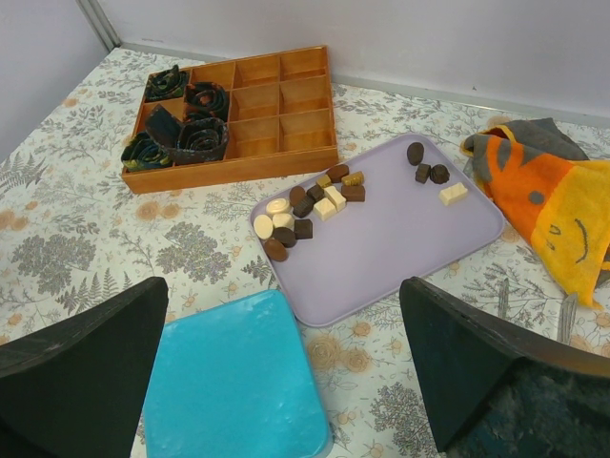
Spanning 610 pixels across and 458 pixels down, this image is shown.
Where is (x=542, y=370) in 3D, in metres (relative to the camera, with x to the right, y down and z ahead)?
(0.039, 0.023, 0.069)

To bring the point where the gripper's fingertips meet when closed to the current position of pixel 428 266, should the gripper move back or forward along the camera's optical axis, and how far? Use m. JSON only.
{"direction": "forward", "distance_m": 0.391}

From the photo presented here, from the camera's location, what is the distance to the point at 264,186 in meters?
0.65

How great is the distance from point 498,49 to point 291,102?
33.6 centimetres

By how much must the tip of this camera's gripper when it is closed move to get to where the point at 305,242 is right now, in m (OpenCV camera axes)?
(0.008, -0.001, 0.434)

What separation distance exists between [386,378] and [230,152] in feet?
1.32

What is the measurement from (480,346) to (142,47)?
103.5 cm

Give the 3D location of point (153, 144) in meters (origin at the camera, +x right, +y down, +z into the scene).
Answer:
(-0.251, -0.140, 0.674)

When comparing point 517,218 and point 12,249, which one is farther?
point 12,249

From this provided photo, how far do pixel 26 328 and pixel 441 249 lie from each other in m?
0.59

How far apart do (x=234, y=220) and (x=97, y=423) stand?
0.54 m

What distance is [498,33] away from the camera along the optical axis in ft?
2.01

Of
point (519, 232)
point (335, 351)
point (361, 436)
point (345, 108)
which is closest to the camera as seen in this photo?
point (361, 436)

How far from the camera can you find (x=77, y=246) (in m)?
0.64

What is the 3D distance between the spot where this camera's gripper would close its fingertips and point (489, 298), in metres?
0.43

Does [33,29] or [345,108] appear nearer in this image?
[345,108]

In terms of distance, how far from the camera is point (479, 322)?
0.10 m

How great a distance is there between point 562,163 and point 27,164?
892 mm

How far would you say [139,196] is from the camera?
0.68m

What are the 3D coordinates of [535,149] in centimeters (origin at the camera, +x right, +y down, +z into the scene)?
(30.1, -10.4, 55.2)

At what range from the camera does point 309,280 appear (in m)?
0.55

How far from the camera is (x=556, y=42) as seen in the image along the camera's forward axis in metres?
0.59

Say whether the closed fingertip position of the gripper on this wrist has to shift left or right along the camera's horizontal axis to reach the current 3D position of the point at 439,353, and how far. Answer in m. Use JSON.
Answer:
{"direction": "right", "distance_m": 0.045}

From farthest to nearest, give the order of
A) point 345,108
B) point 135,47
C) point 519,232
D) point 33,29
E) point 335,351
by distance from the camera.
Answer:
point 135,47, point 33,29, point 345,108, point 519,232, point 335,351

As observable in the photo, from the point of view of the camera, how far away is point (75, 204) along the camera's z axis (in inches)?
27.13

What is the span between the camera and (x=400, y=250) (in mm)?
557
